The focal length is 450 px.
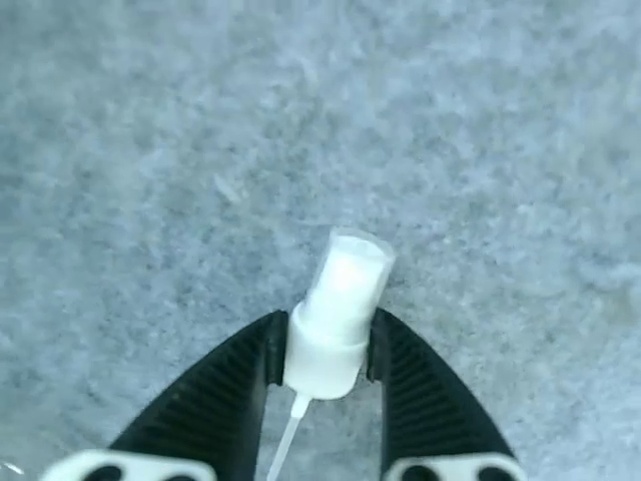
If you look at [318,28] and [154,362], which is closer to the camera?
[318,28]

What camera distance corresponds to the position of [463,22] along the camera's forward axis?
0.096m

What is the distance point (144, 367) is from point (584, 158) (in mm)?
137

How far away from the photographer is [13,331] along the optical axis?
13.4 cm

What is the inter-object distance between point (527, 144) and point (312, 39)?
56mm

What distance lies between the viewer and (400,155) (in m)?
0.110

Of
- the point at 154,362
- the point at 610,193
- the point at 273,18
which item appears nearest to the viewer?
the point at 273,18

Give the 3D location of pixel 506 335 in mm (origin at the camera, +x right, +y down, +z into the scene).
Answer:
(53, 29, 137)

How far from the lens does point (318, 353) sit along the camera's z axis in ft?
0.385

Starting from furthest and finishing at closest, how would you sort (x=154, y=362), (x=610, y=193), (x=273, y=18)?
(x=154, y=362), (x=610, y=193), (x=273, y=18)

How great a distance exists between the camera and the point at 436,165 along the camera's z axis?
111mm

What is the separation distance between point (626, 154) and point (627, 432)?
0.352 feet

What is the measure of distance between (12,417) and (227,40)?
0.144 m

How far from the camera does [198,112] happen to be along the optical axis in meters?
0.104

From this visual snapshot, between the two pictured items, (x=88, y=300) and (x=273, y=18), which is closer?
(x=273, y=18)

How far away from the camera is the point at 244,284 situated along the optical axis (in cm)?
12.7

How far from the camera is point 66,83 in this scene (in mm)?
101

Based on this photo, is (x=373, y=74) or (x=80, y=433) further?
(x=80, y=433)

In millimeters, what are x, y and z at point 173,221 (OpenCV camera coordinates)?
(-41, -5, 117)

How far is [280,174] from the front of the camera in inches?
4.40

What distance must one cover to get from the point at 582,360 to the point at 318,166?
0.104 m

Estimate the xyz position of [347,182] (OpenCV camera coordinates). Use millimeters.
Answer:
(4, -15, 113)

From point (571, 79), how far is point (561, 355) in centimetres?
8.4
